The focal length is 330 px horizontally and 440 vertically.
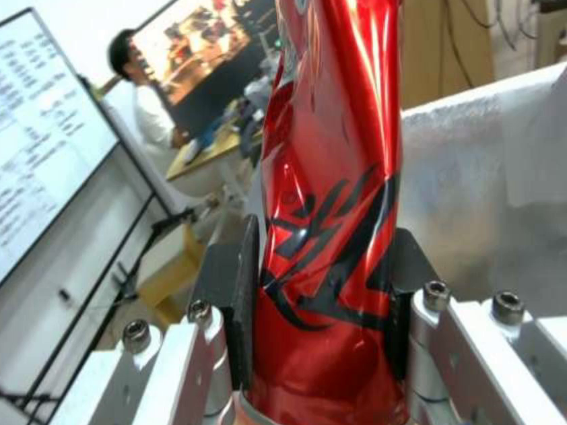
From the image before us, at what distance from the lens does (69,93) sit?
2357 mm

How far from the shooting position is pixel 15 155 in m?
1.972

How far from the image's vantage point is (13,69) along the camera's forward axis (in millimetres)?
2054

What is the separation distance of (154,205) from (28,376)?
1439 mm

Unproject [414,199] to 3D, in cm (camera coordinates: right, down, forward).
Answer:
(13.0, -1.0, 33.2)

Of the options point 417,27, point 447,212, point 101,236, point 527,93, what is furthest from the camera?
point 101,236

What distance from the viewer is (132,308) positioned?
254.6cm

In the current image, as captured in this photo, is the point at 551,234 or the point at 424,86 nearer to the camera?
the point at 551,234

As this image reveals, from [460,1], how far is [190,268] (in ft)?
5.206

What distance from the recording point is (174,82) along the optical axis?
4.202 feet

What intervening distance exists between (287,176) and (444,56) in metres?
1.410

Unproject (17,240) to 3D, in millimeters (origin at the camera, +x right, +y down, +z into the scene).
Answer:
(-1591, 124, 1901)

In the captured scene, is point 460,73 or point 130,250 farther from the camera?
point 130,250

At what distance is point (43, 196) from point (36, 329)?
0.655 meters

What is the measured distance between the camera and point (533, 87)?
0.257 m

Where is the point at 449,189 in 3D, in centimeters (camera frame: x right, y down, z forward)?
(15.7, -1.6, 31.4)

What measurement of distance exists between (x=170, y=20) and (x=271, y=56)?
418 millimetres

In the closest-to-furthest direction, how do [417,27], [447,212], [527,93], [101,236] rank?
[527,93]
[447,212]
[417,27]
[101,236]

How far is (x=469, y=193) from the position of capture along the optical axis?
1.008ft

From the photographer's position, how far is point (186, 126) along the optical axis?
1341 mm

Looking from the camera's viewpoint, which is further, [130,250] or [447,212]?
[130,250]

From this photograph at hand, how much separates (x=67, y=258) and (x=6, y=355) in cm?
57.9

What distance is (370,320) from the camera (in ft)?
0.290
